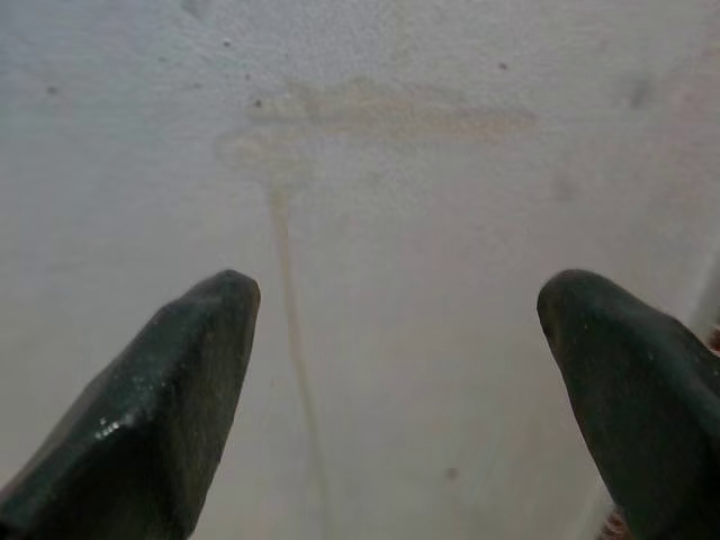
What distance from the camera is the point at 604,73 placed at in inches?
9.62

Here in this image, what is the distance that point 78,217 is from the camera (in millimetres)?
301

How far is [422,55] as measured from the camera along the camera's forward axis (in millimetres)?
245

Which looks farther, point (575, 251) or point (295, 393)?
point (295, 393)

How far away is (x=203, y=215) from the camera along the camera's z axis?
0.298 meters

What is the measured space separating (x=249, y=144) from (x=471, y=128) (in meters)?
0.132

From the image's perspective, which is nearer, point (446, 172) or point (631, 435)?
point (631, 435)

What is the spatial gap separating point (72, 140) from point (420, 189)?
0.213m

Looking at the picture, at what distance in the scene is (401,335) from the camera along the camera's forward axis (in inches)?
13.51

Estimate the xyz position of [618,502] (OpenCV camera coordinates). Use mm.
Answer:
(43, 40, 76)

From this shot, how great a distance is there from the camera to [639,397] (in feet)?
0.225

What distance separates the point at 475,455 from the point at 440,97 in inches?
12.34

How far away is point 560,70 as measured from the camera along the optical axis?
0.245m

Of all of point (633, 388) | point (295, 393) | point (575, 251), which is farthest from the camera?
point (295, 393)

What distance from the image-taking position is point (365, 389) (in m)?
0.373

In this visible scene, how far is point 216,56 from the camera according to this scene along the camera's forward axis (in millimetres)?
247

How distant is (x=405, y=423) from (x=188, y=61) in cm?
31.6

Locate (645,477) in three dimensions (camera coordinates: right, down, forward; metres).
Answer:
(0.043, 0.033, 0.068)

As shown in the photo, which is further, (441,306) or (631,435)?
(441,306)

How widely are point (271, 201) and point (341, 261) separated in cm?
6.2

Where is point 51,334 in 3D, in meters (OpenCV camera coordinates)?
(-0.243, 0.057, 0.356)

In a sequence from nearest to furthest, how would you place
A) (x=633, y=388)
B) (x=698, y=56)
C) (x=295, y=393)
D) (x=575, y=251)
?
(x=633, y=388) < (x=698, y=56) < (x=575, y=251) < (x=295, y=393)

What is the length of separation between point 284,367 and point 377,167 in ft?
0.590
